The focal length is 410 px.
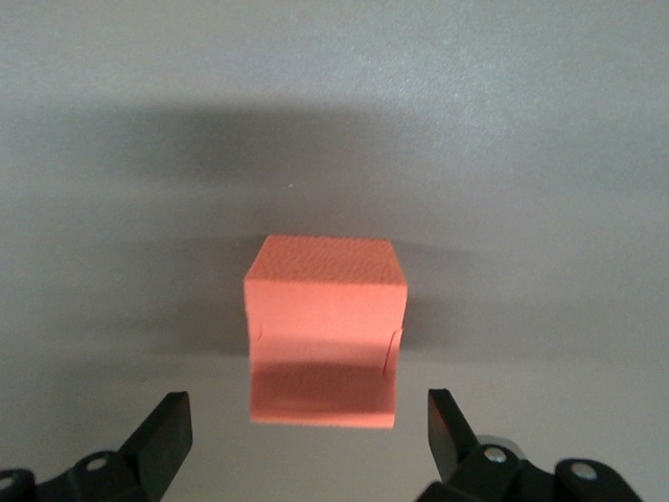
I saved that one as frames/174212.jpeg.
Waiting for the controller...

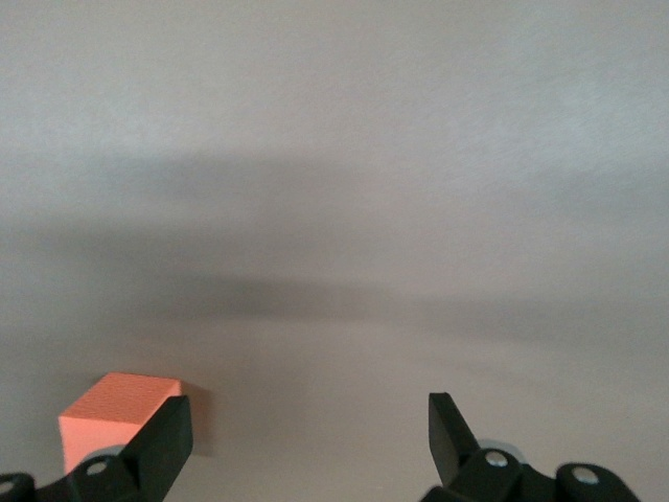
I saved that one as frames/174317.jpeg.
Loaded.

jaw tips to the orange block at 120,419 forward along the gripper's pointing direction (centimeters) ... 10.6
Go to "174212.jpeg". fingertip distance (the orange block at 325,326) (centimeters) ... 3.2
